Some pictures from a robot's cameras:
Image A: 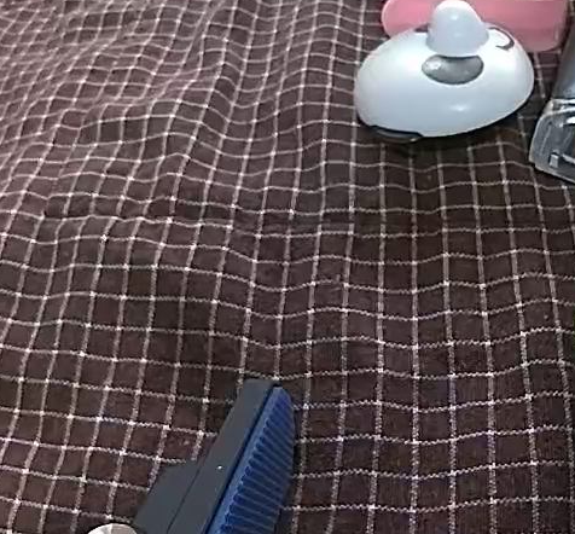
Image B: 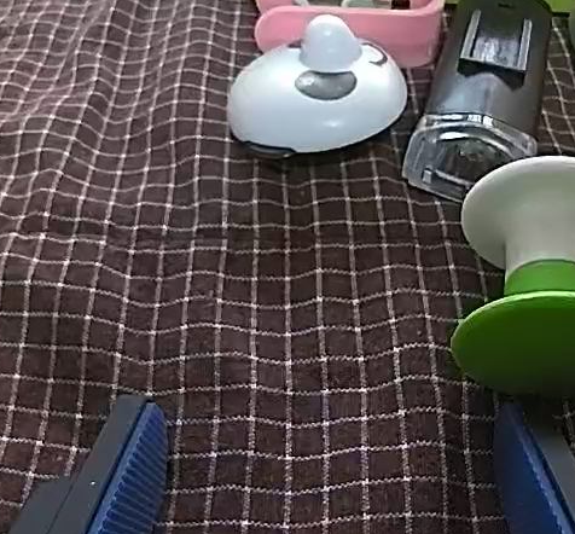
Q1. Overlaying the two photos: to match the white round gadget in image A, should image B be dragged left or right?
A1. Right.

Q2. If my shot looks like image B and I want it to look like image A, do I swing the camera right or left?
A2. Left.

